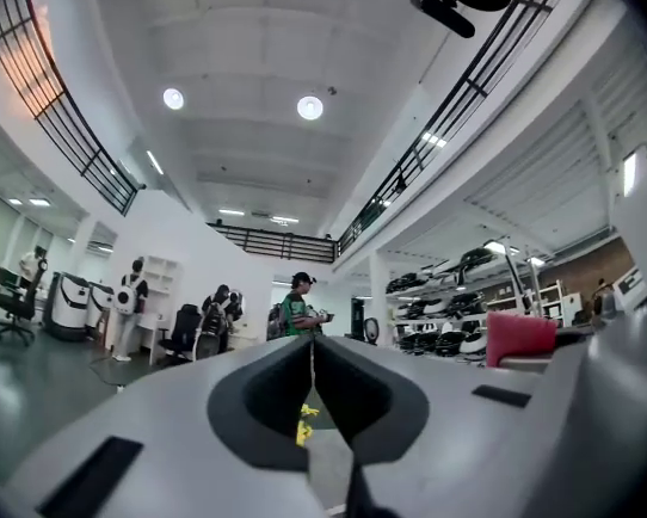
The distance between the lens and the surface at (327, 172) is 5.54 metres.
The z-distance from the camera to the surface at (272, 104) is 3.41 metres.
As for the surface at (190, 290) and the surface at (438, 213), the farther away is the surface at (190, 290).
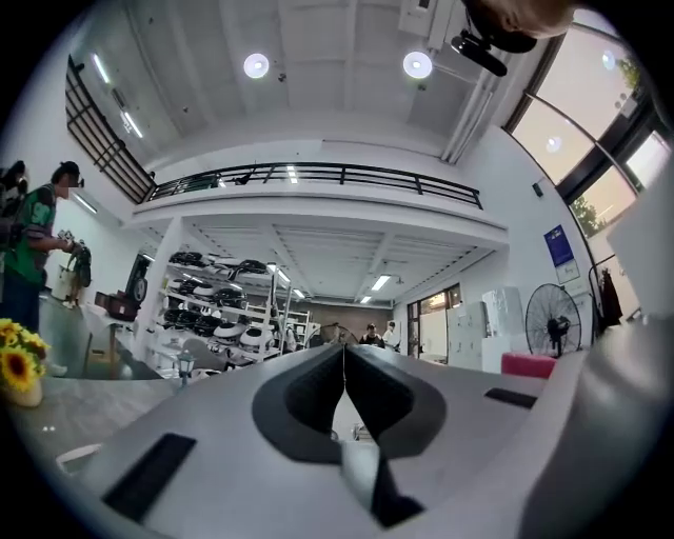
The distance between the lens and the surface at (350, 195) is 1.88 metres.
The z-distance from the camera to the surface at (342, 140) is 3.07 metres.
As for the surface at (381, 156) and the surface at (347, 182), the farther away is the surface at (381, 156).
